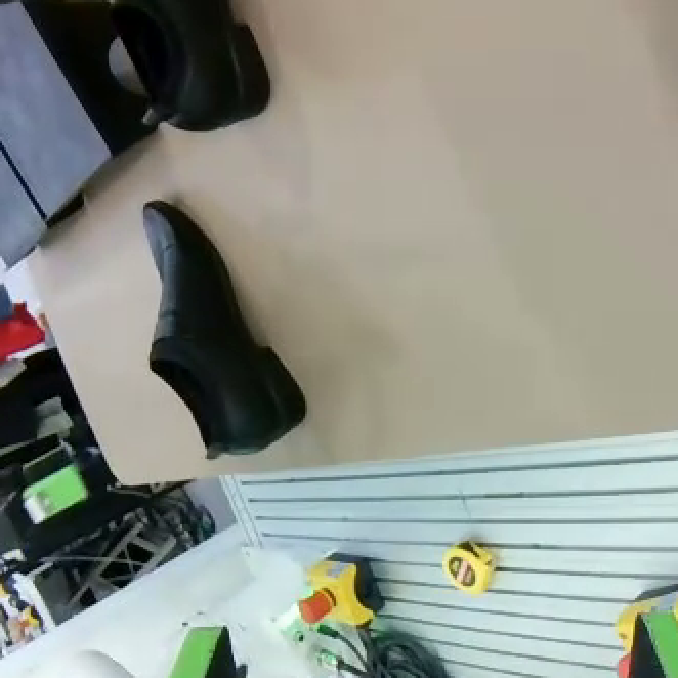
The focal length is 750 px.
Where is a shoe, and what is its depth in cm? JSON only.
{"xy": [242, 394], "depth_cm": 65.3}
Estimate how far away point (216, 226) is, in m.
0.677
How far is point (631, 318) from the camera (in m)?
0.438
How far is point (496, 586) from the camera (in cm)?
84.0
